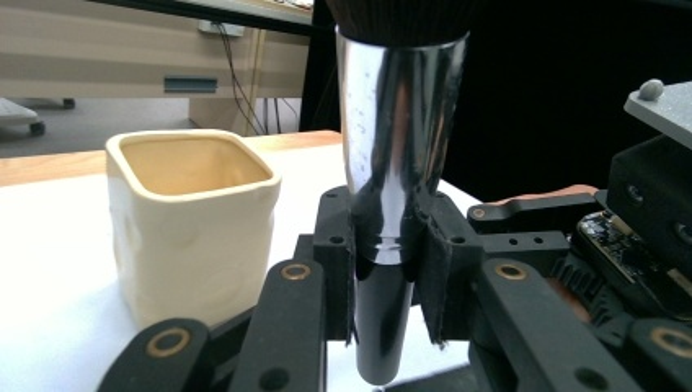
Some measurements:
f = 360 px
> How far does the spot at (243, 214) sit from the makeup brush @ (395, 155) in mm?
146 millimeters
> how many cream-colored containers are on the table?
There is one cream-colored container.
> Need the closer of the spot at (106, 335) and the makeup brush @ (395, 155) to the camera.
the makeup brush @ (395, 155)
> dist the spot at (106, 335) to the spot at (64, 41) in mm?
1272 millimeters
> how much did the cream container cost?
Can't tell from a photo.
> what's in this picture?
A black robot gripper holds a makeup brush with a chrome and black handle upright over a white-covered table, with a cream squarish container to the left.
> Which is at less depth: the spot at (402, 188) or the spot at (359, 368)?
the spot at (402, 188)
